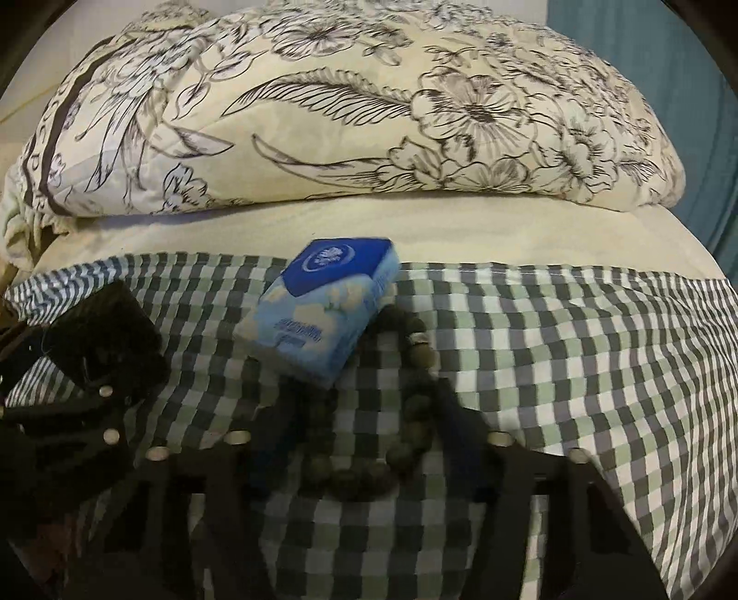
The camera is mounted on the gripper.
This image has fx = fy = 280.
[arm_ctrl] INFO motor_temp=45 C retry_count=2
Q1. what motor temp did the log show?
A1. The log shows a motor temp of 45 C.

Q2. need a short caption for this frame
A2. A wrist camera looks over a bed as a gripper reaches toward a small pack and a beaded loop.

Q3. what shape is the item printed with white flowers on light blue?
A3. It's a small rectangular box shape.

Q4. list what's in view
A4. A floral pillow, a checked cloth, a small blue pack, a loop of dark beads, a blue-green curtain and dark gripper parts.

Q5. Which has the larger depth value, the glossy blue tissue pack at 323,309 or the floral quilted pillow at 346,116?
A5. The floral quilted pillow is the farther one.

Q6. Next, the distance between the glossy blue tissue pack at 323,309 and point 230,348.
A6. Estimated: 0.056 m.

